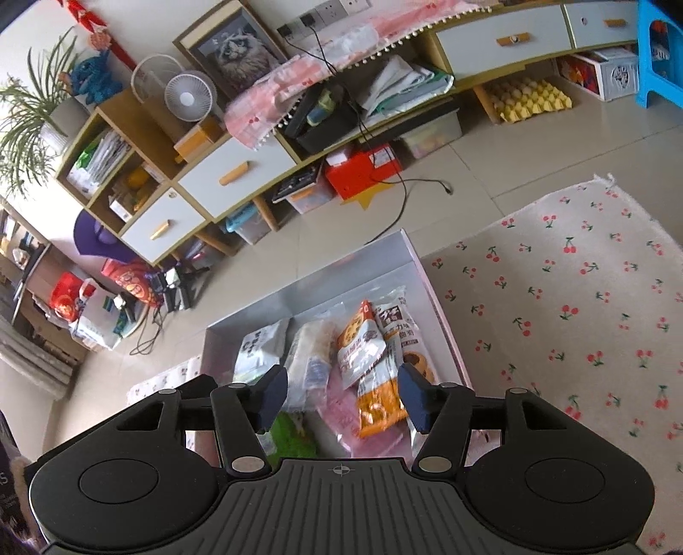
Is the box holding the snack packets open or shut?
The box is open at the top.
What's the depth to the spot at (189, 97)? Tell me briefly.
About 80.2 cm from the camera.
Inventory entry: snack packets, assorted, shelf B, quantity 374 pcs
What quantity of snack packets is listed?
374 pcs
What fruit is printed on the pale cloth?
Cherries
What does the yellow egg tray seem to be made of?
It seems to be made of molded pulp or cardboard.
